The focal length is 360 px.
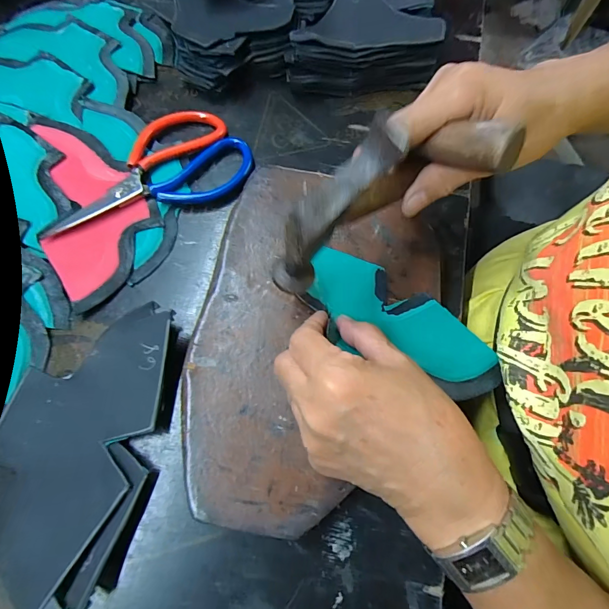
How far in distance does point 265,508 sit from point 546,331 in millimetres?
204

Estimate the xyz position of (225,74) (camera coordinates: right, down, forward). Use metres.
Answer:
(-0.078, -0.227, 0.358)

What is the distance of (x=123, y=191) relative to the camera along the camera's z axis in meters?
0.311

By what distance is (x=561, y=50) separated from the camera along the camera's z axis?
4.417 ft

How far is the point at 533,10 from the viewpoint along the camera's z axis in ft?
4.748

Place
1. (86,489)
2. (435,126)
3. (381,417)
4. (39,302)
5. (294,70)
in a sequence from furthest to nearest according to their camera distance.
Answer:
(294,70), (39,302), (86,489), (435,126), (381,417)

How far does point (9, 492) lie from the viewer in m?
0.228

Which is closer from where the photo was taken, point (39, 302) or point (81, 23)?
point (39, 302)

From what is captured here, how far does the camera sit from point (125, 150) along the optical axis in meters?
0.338

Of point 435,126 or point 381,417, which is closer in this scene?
point 381,417

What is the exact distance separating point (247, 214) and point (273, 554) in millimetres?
245

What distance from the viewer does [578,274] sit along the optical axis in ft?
0.672

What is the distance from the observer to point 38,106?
0.337 m

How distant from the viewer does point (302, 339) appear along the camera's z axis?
0.698 feet

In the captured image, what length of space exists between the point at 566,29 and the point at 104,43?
162.3 centimetres

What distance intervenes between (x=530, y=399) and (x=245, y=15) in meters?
0.425

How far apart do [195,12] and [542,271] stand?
398 mm

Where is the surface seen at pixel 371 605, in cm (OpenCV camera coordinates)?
(4.0, 18.2, 22.0)

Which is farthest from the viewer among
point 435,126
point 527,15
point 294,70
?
point 527,15

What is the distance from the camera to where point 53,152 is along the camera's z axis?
0.321m

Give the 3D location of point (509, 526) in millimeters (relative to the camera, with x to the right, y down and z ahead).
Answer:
(97, 105, 173)

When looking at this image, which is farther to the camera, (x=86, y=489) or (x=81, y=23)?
(x=81, y=23)

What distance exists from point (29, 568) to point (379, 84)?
47.4 cm
